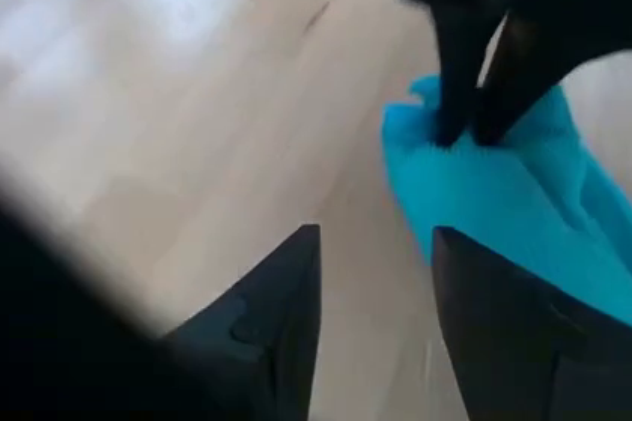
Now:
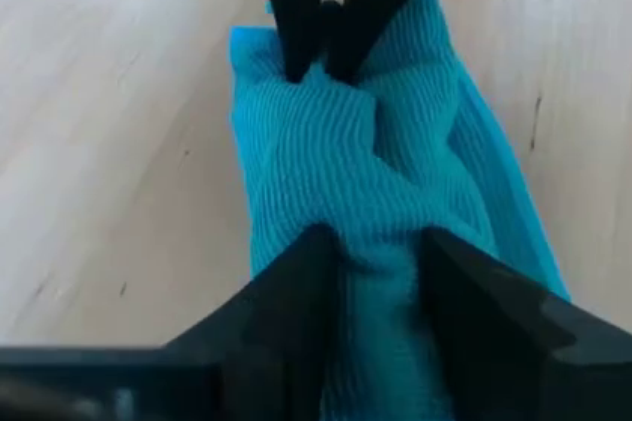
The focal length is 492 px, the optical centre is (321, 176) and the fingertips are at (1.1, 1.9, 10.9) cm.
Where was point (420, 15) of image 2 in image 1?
[550, 101]
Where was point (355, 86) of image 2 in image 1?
[500, 155]
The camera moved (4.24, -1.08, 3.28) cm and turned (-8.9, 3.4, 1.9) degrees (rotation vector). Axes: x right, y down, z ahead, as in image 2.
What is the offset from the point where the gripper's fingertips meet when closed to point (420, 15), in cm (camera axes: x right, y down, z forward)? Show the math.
Same point in image 1: (550, 101)
Lens distortion: small
With the camera's turn undone = (550, 101) rotated by (8.9, -3.4, -1.9) degrees = (519, 16)
Parallax in x = 519 - 420 = 99 px
Pixels from centre = 519 - 321 = 198 px
Depth = (focal length * move right - pixels from centre * move ahead) / parallax = (492 * 4.24 - 198 * 3.28) / 99 = (2086.08 - 649.44) / 99 = 1436.64 / 99 = 14.5 cm
Right of the camera = (x - centre x) * depth / focal length = (420 - 321) * 14.5 / 492 = 2.9 cm
Down from the camera = (y - centre y) * depth / focal length = (15 - 176) * 14.5 / 492 = -4.7 cm
From the fingertips = (right, down, depth) - fingertips = (2.9, -4.7, 14.5) - (1.1, 1.9, 10.9) = (1.8, -6.6, 3.6) cm
Between the fingers? no
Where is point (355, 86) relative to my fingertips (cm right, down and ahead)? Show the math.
Same point in image 1: (500, 155)
Lens distortion: small
With the camera's turn undone = (500, 155) rotated by (8.9, -3.4, -1.9) degrees = (469, 73)
Parallax in x = 469 - 355 = 114 px
Pixels from centre = 469 - 321 = 148 px
Depth = (focal length * move right - pixels from centre * move ahead) / parallax = (492 * 4.24 - 148 * 3.28) / 114 = (2086.08 - 485.44) / 114 = 1600.64 / 114 = 14.0 cm
Right of the camera = (x - centre x) * depth / focal length = (355 - 321) * 14.0 / 492 = 1.0 cm
Down from the camera = (y - centre y) * depth / focal length = (86 - 176) * 14.0 / 492 = -2.6 cm
From the fingertips = (right, down, depth) - fingertips = (1.0, -2.6, 14.0) - (1.1, 1.9, 10.9) = (-0.1, -4.5, 3.1) cm
Between the fingers? no
